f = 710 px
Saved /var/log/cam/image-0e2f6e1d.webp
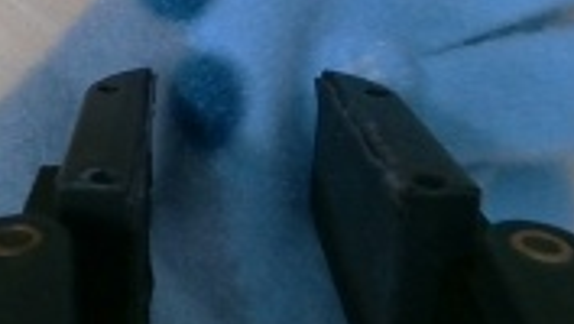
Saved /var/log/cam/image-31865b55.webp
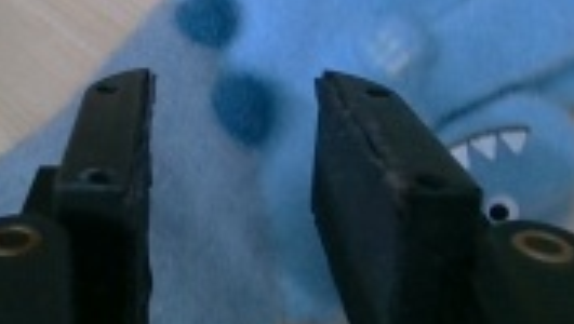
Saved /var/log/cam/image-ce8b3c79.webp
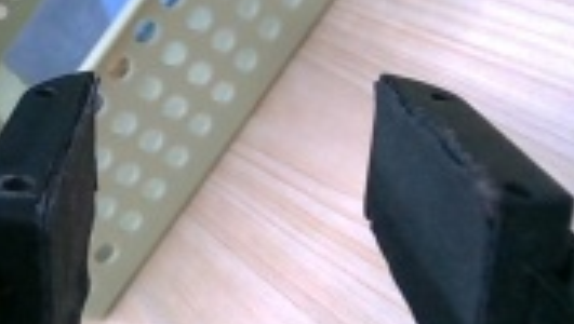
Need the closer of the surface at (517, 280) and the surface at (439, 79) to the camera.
surface at (517, 280)
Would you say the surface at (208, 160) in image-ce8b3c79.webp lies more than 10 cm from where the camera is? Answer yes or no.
Yes
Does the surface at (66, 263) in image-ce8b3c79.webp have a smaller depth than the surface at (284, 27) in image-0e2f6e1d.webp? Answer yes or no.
Yes
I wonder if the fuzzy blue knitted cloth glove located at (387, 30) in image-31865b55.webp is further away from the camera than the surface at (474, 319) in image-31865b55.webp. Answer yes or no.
Yes
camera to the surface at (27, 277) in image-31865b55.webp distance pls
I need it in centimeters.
6.2
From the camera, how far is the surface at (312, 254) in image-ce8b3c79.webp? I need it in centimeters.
24.7
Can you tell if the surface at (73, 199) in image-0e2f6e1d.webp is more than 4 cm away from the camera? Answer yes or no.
Yes
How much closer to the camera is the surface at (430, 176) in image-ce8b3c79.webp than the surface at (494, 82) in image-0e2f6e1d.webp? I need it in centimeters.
4.0
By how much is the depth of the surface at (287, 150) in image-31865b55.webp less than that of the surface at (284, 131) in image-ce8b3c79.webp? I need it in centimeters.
13.9
